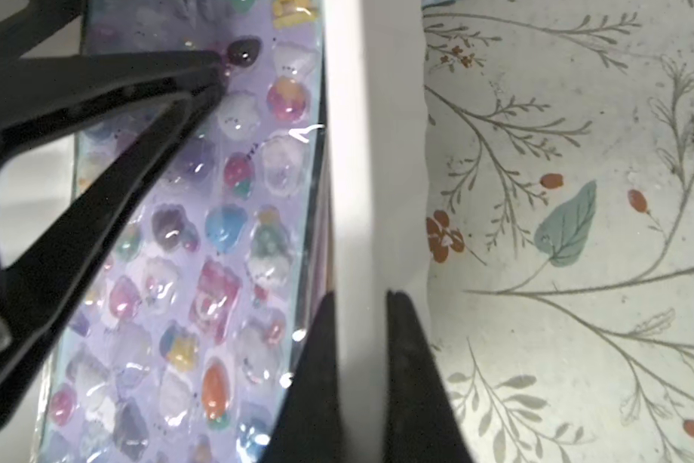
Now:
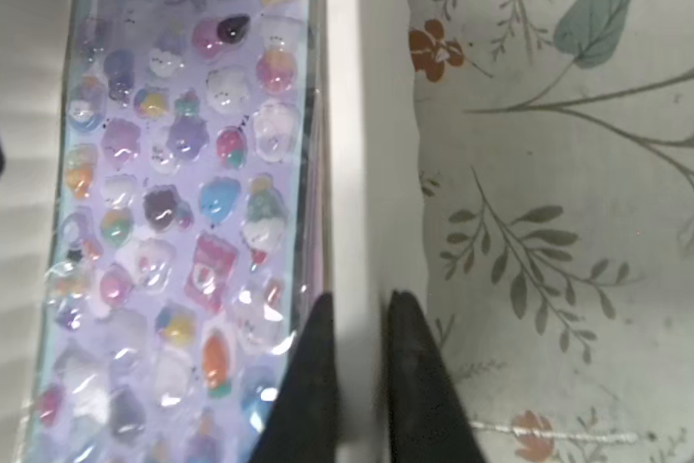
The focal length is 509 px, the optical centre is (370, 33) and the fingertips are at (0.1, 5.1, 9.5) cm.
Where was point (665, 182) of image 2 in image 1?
[613, 364]
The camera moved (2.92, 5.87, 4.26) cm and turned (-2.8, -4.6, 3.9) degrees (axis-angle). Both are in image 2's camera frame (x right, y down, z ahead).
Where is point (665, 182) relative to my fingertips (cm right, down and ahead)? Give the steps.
Match in image 1: (613, 364)
Lens distortion: small, but non-square pixels can throw off triangulation
Estimated depth ~ 13.9 cm
Right of the camera ~ 8.1 cm
Down from the camera ~ 3.8 cm
From the fingertips = (right, down, depth) - fingertips = (8.1, 3.8, 13.9) - (0.1, 5.1, 9.5) = (8.0, -1.3, 4.4) cm
Is that point where the fingertips would close? no
